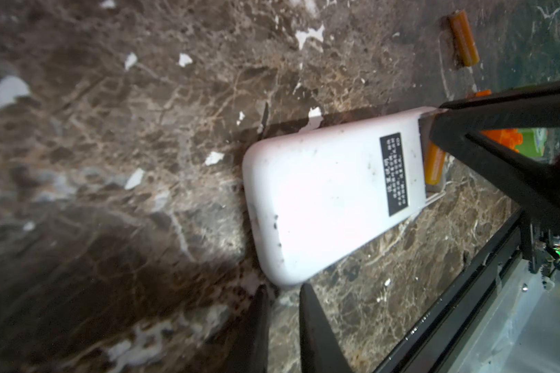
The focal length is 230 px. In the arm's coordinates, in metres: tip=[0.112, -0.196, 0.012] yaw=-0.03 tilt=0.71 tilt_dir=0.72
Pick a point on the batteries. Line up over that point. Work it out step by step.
Batteries: pixel (435, 164)
Spot straight below the gripper: (270, 290)
Error right in the picture: about 0.097 m
Error up in the picture: about 0.050 m
Picture right, in the arm's axes = (cos(yaw), sin(yaw)) = (cos(-0.03), sin(-0.03)) = (1.000, -0.030)
Picture up, in the arm's axes = (-sin(yaw), cos(yaw)) = (0.030, 1.000)
Move = error right * picture right + error up * picture up = 0.097 * (1.000, -0.030) + 0.050 * (0.030, 1.000) = (0.099, 0.047) m
Target = tip + move = (0.112, -0.196) + (0.099, 0.047) = (0.211, -0.149) m
Length of the move = sqrt(0.099^2 + 0.047^2) = 0.110 m
Lined up before moving (within 0.02 m)? 0.110 >= 0.02, so no
